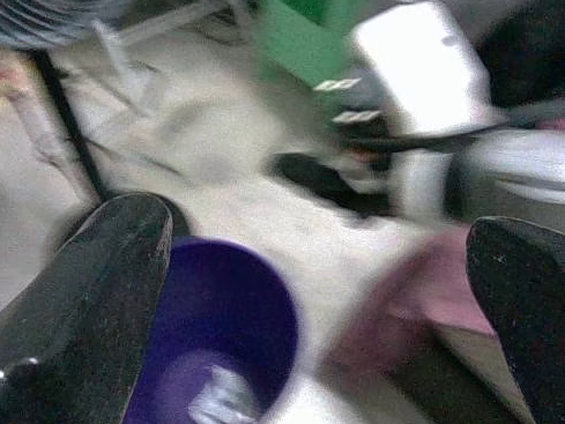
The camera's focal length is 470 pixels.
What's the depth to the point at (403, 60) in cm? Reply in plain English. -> Along the camera's viewing axis, the point at (403, 60) is 22 centimeters out.
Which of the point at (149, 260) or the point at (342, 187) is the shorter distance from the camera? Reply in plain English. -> Depth-wise, of the point at (149, 260) and the point at (342, 187), the nearer is the point at (149, 260).
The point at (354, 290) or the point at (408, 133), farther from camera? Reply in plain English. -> For the point at (354, 290) versus the point at (408, 133), the deeper object is the point at (354, 290).
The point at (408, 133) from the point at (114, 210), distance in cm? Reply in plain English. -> The vector from the point at (408, 133) to the point at (114, 210) has a length of 16 centimeters.
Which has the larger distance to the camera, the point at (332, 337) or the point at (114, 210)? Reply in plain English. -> In this photo, of the point at (332, 337) and the point at (114, 210), the more distant one is the point at (332, 337).
